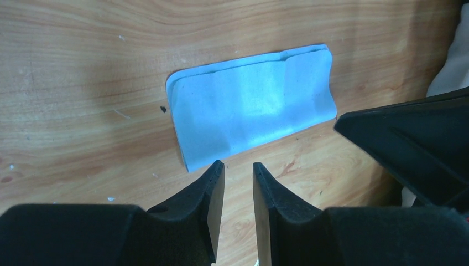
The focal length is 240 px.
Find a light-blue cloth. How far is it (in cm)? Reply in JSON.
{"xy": [245, 101], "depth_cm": 17.3}
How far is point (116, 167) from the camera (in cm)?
14.4
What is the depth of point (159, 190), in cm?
16.3
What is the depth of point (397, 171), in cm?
15.5
